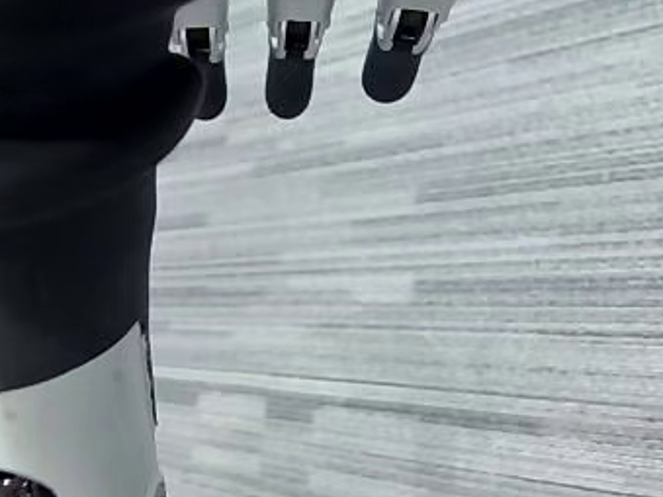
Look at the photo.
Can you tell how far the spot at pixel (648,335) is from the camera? Around 58.2 centimeters.
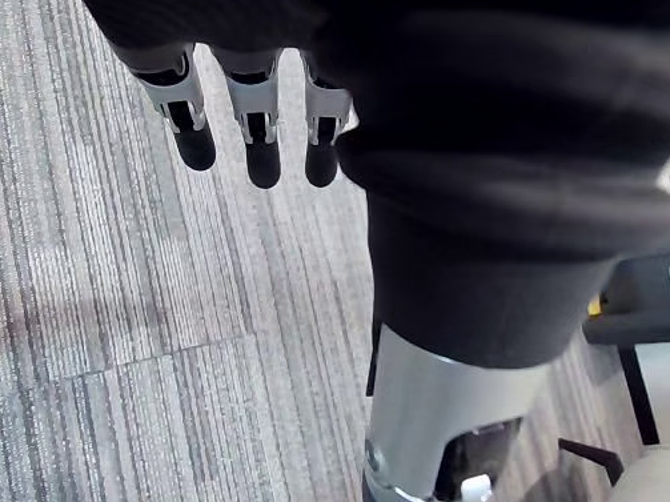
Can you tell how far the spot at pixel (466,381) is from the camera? Around 7.5 centimeters.
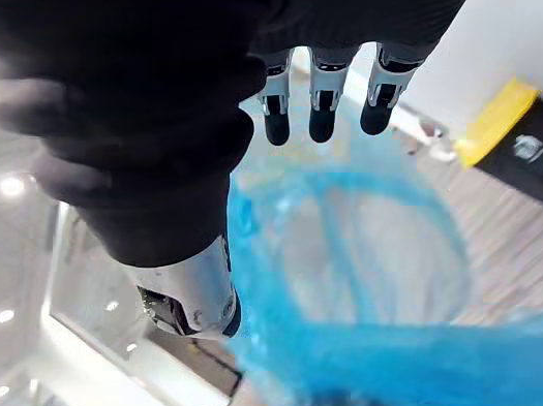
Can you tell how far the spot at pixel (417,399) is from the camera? Around 23.1 centimeters.
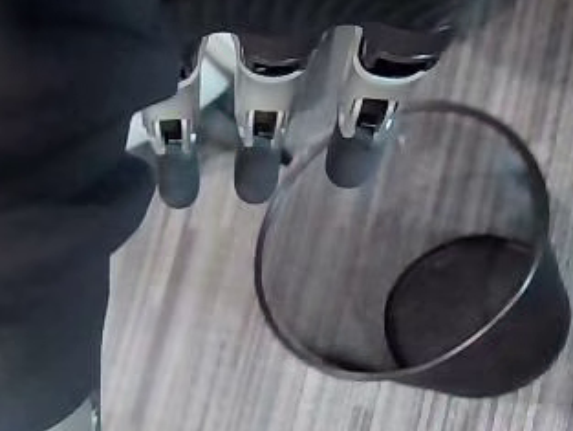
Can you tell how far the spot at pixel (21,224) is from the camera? Around 5.2 centimeters.
